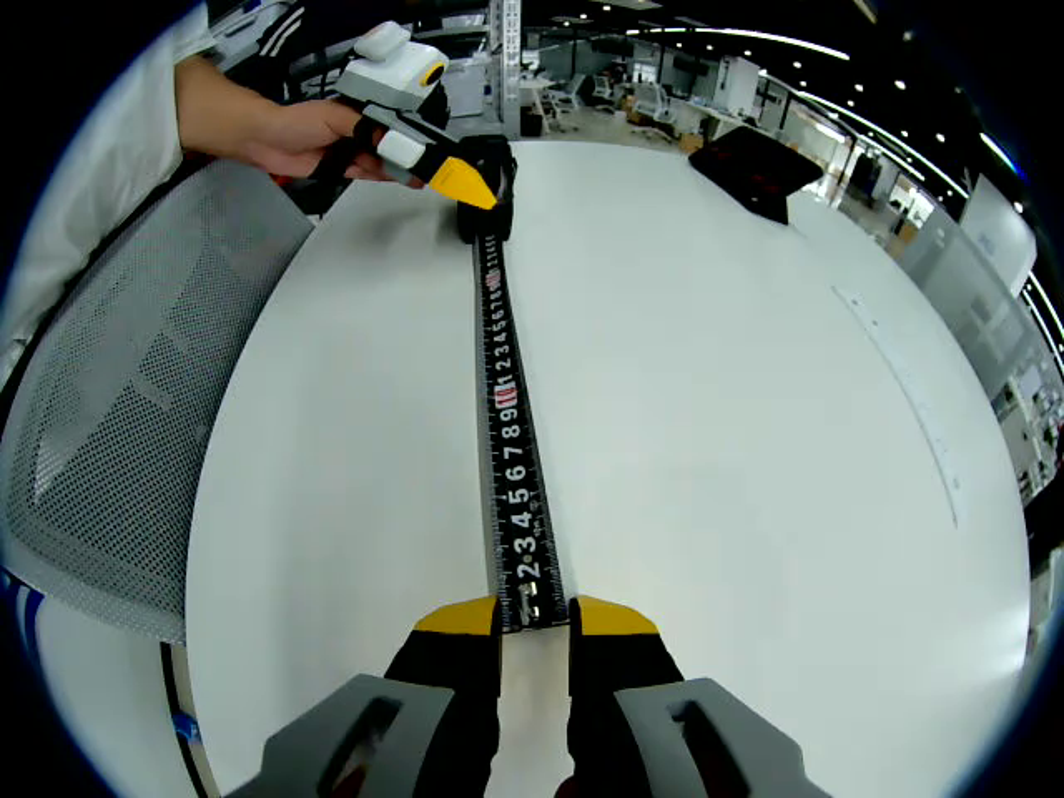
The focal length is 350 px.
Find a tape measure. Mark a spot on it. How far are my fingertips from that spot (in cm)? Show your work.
Where the fingertips would meet: at (546, 584), depth: about 12.5 cm
Tape measure: at (529, 591), depth: about 11.8 cm
Forward = object depth - fingertip depth = 11.8 - 12.5 = -0.7 cm
Right of the fingertips: about -0.7 cm
Down from the fingertips: about -0.1 cm
Distance = sqrt(forward^2 + right^2 + down^2) = sqrt((-0.7)^2 + (-0.7)^2 + (-0.1)^2) = 1.0 cm
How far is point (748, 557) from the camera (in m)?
0.134
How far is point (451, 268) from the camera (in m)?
0.236
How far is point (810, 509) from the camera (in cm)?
14.5
